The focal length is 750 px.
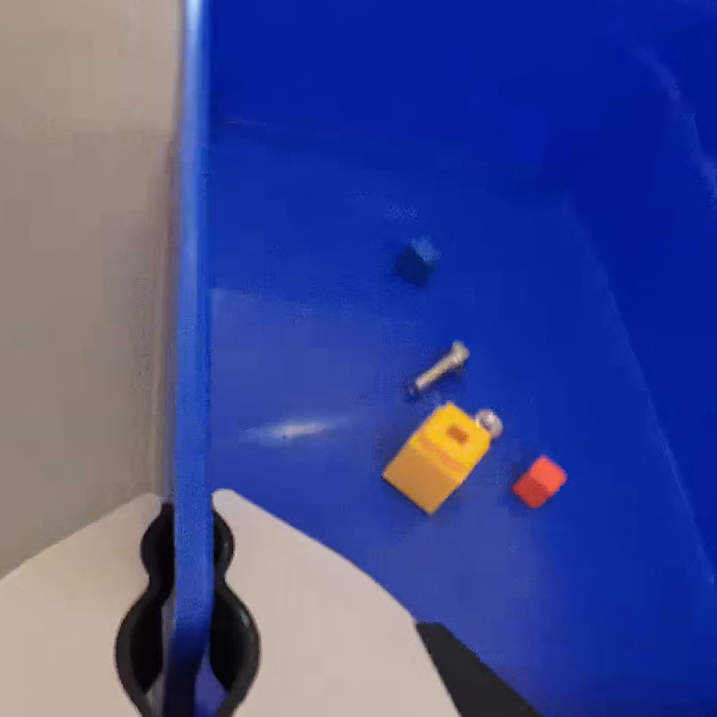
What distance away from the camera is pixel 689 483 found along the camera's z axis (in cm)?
28.8

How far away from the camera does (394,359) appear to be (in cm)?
28.4

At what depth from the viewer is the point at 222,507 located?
11.5 centimetres

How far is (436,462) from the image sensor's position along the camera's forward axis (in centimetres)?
23.3

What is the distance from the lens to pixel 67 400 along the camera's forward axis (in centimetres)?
23.6
